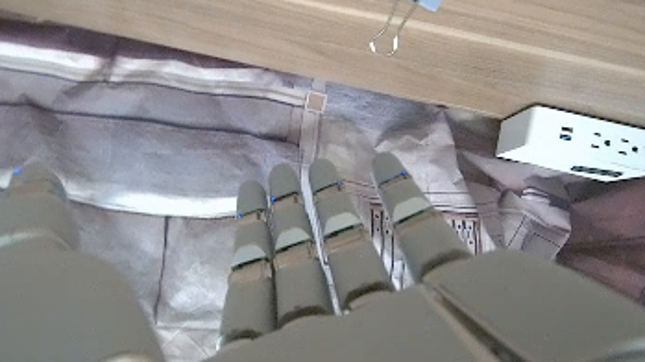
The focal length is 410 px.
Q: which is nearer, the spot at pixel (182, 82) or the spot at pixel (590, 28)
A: The spot at pixel (590, 28)
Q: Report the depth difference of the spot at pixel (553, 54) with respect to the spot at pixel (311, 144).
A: -160 mm
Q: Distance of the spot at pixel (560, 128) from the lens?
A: 508 mm
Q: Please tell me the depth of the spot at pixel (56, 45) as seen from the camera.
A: 548 mm
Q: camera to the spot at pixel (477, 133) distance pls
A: 593 mm
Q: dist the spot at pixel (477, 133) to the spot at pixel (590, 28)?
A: 234 mm
